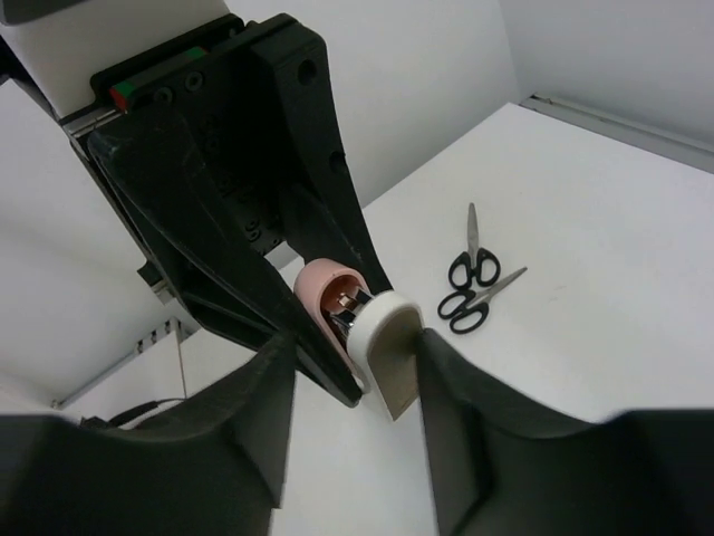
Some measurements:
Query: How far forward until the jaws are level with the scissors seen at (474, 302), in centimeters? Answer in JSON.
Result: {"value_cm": 23.5}
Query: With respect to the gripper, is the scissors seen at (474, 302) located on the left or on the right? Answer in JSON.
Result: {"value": "right"}
